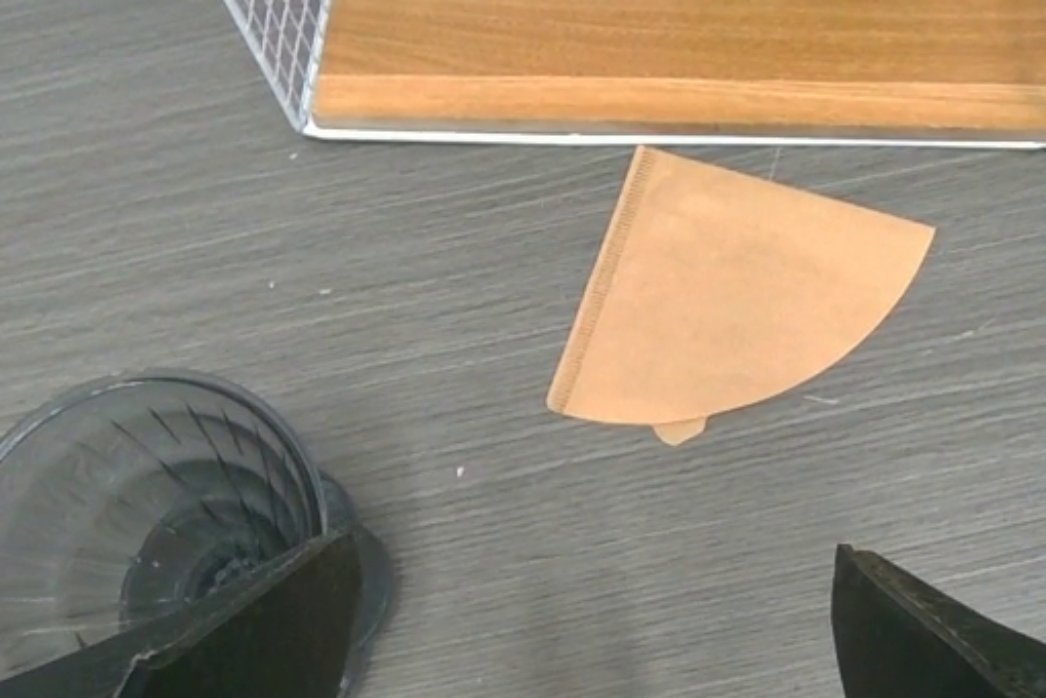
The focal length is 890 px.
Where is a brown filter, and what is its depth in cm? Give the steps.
Location: (751, 276)
Endpoints: (591, 276), (849, 350)
Size in pixels = sqrt((849 - 591)**2 + (350 - 276)**2) = 268 px
True size ~ 9.9 cm
Distance = focal length * true size / size in pixels = 890 * 9.9 / 268 = 32.9 cm
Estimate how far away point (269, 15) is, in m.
0.317
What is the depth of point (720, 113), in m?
0.342
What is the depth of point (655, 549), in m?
0.305
